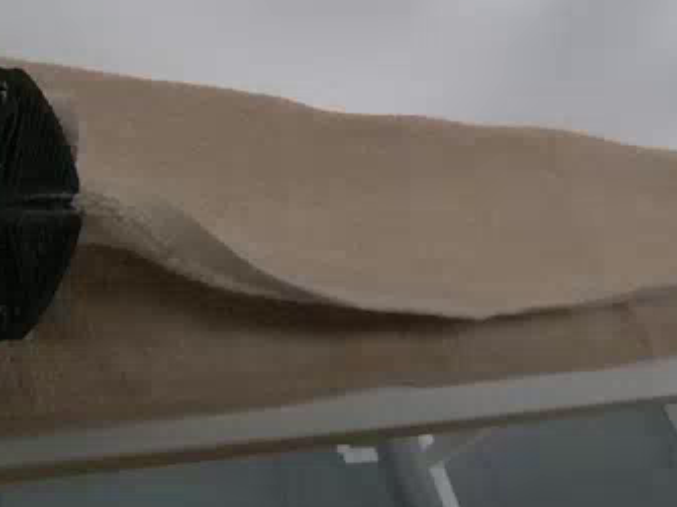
Q1. Find the difference in distance from the camera, the surface at x=391, y=93 versus the surface at x=184, y=118.
A1. About 12.0 cm

Q2. Find the difference in distance from the camera, the surface at x=239, y=477 versus the surface at x=120, y=148.
A2. About 82.9 cm

Q3. Find the difference in distance from the camera, the surface at x=326, y=501 versus the surface at x=350, y=5.
A3. About 69.7 cm

Q4. i need the depth for the surface at x=453, y=51
A4. About 56.6 cm

